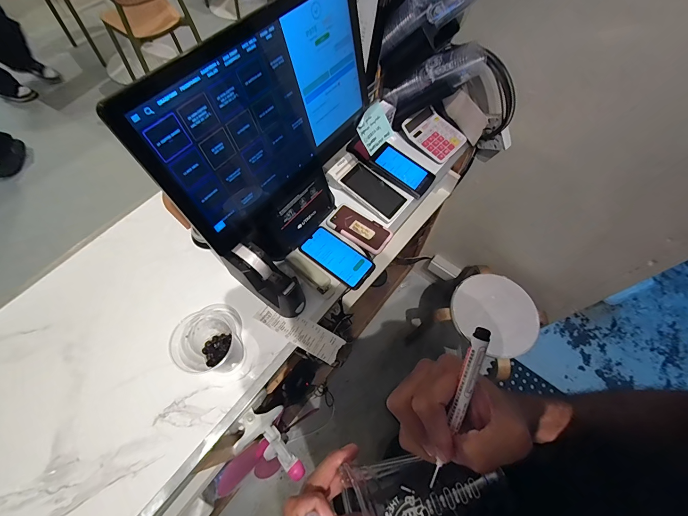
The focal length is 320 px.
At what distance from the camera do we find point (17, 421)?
0.530 m

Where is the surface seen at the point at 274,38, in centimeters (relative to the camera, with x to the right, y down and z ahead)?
(-8.4, -26.9, 39.3)

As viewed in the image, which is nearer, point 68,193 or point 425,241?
point 425,241

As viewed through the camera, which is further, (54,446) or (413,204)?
(413,204)

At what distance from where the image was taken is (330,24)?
447mm

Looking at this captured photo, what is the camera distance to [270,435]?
2.339ft

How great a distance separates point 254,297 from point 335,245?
0.197 metres

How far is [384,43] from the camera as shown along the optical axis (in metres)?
0.683

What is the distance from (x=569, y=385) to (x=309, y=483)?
4.697ft

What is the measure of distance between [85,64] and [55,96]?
0.266 m

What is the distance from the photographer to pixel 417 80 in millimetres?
704

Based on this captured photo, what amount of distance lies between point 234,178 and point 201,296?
1.008 feet

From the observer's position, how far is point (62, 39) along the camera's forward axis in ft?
6.234

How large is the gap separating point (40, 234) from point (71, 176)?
1.242 ft

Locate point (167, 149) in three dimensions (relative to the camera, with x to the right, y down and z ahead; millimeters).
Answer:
(-194, -120, 355)

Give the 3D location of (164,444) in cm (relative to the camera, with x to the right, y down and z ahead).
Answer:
(-29.3, 30.4, 52.4)

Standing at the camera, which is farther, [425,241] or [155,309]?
[425,241]

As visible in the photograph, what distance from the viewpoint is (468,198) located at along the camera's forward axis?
3.467 feet

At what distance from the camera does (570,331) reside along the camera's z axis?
4.612 feet

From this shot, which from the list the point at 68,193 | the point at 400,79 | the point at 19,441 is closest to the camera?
the point at 19,441

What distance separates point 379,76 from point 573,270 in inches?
31.12

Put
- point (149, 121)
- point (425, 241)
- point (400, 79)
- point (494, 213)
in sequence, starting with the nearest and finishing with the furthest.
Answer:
point (149, 121) < point (400, 79) < point (494, 213) < point (425, 241)

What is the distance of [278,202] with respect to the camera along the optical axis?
577 mm
